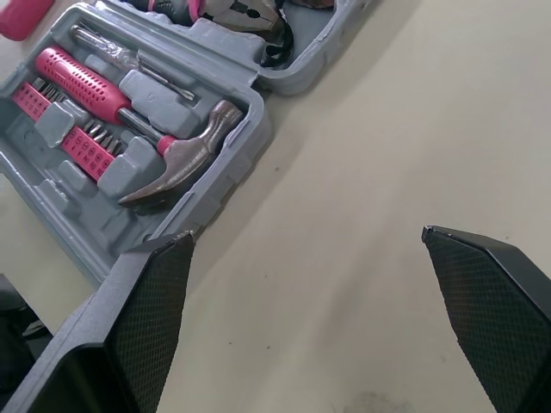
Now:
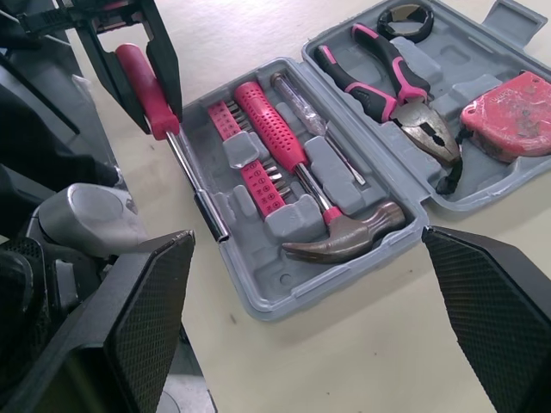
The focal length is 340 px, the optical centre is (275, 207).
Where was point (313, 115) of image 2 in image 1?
[120, 51]
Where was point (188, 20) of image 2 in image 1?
out of view
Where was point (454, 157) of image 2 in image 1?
[273, 23]
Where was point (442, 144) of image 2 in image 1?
[257, 14]
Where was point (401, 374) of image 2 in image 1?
[296, 283]
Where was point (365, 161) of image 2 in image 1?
[184, 72]
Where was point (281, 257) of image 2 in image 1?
[135, 219]
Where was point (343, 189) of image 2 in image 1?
[170, 112]
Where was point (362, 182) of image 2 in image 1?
[192, 97]
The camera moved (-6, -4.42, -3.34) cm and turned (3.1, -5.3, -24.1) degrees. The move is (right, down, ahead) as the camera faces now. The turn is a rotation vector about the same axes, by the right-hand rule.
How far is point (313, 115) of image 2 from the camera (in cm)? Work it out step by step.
Match in image 1: (120, 51)
Lens distortion: small
Corrected for the turn = (120, 51) rotated by (-3.1, 5.3, 24.1) degrees = (227, 36)
Disparity in x = 227 - 313 = -86 px
Pixels from centre = 227 - 275 = -48 px
Depth = (focal length × move right - pixels from centre × move ahead) / disparity = (340 × (-6) - (-48) × (-3.34)) / (-86) = (-2040 - 160.32) / (-86) = -2200.32 / (-86) = 25.6 cm
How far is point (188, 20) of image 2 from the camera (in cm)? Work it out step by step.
Match in image 1: out of view, so can't triangulate
Depth ≈ 40.2 cm
